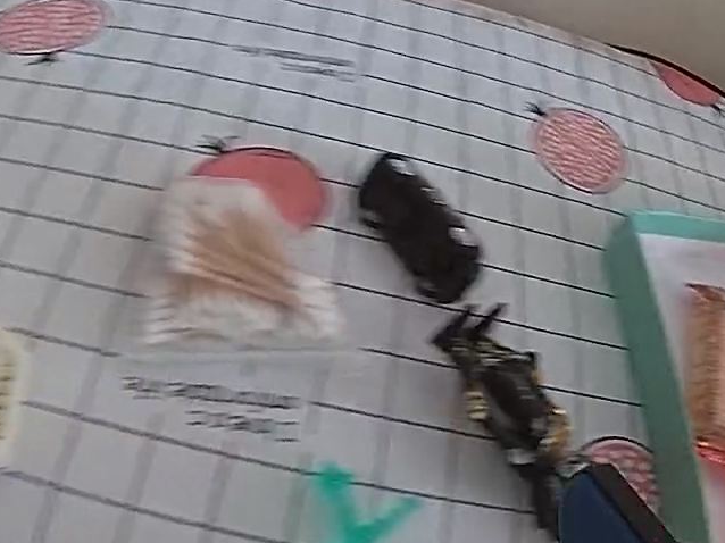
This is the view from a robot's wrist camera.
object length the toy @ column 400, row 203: 7cm
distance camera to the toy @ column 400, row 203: 31cm
